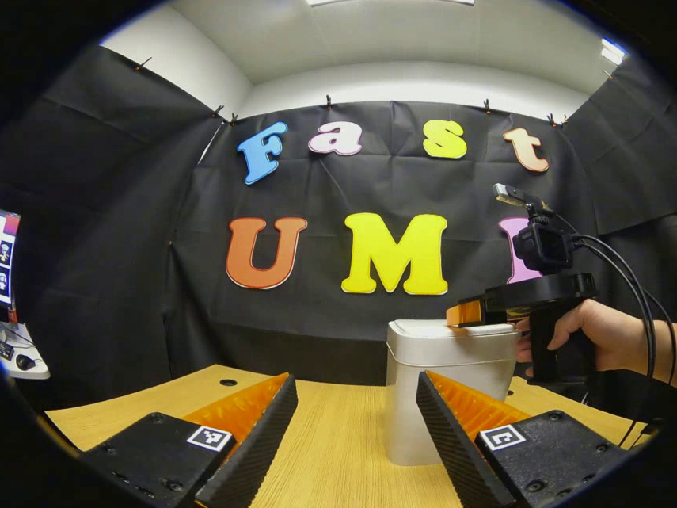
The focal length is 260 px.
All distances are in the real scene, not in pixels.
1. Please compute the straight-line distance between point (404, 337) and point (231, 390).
52cm
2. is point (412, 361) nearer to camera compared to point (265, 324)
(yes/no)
yes
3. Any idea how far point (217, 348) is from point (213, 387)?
25cm
